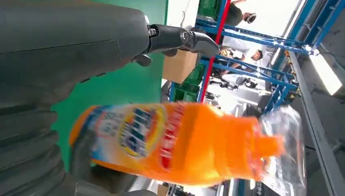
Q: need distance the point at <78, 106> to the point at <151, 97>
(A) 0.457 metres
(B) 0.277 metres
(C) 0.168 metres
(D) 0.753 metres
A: A
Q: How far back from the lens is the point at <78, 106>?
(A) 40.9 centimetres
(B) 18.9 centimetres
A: A
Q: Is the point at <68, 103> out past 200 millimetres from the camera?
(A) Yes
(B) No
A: A
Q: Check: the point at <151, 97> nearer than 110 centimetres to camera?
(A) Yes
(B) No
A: A
